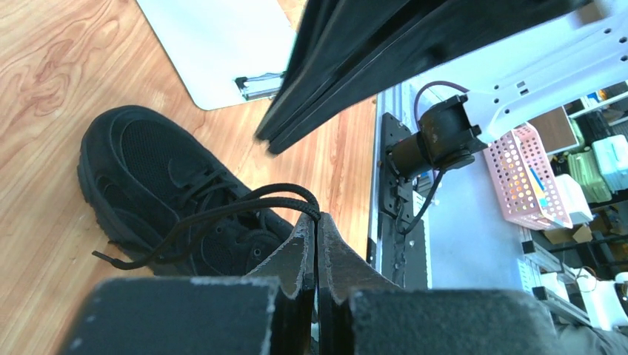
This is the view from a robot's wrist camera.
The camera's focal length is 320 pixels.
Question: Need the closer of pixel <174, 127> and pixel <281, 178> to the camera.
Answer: Pixel <174, 127>

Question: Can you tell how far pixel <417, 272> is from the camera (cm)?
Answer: 46.5 centimetres

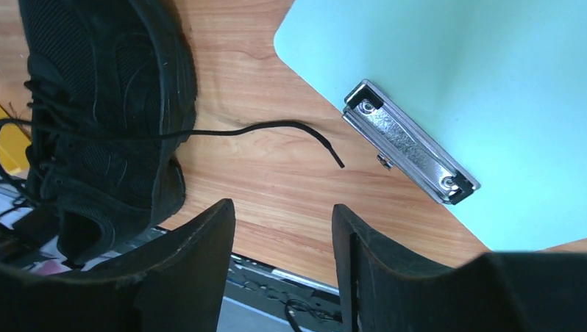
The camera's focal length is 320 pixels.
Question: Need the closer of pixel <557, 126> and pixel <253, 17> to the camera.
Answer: Pixel <557, 126>

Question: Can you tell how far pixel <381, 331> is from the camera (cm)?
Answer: 6.3 centimetres

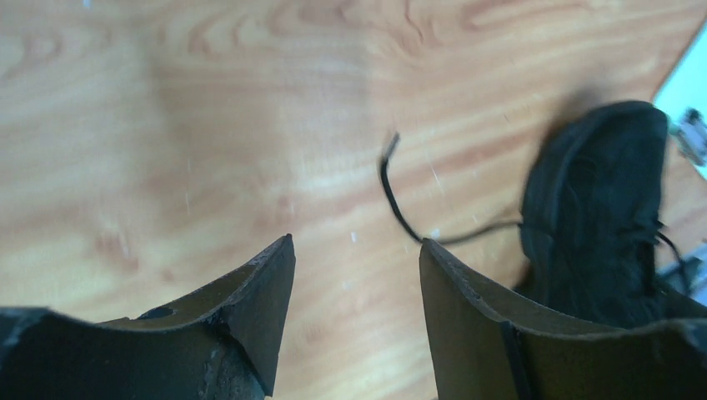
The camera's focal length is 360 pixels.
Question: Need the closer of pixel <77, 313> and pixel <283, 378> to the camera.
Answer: Pixel <77, 313>

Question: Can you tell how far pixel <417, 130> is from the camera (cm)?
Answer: 23.7 centimetres

